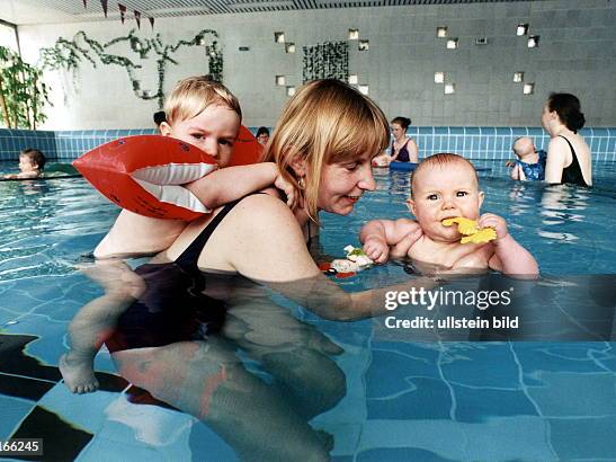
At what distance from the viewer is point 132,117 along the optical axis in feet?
41.0

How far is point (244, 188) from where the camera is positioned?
1380mm

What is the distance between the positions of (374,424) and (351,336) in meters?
0.40

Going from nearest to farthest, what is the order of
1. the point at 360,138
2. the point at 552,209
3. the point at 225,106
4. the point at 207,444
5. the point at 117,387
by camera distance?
the point at 207,444
the point at 117,387
the point at 360,138
the point at 225,106
the point at 552,209

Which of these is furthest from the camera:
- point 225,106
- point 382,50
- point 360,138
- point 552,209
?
point 382,50

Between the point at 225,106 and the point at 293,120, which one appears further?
the point at 225,106

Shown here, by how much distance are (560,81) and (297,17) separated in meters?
6.79

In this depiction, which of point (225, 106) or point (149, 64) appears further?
point (149, 64)

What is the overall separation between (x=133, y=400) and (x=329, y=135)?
3.01ft

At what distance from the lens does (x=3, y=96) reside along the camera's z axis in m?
10.6

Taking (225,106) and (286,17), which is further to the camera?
(286,17)

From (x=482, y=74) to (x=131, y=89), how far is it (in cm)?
948

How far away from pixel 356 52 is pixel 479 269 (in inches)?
415

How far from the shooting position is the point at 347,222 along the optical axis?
139 inches

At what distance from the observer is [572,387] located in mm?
1161

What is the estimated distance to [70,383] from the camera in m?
1.17

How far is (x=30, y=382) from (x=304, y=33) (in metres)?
11.7

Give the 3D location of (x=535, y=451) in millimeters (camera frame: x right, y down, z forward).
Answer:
(490, 474, 935)

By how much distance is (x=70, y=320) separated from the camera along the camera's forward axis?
5.15 ft

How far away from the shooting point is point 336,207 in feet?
5.07

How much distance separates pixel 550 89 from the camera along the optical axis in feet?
35.2

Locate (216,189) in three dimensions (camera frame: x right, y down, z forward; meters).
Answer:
(-0.30, -0.14, 1.44)

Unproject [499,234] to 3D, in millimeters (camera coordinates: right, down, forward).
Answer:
(758, 16, 1719)
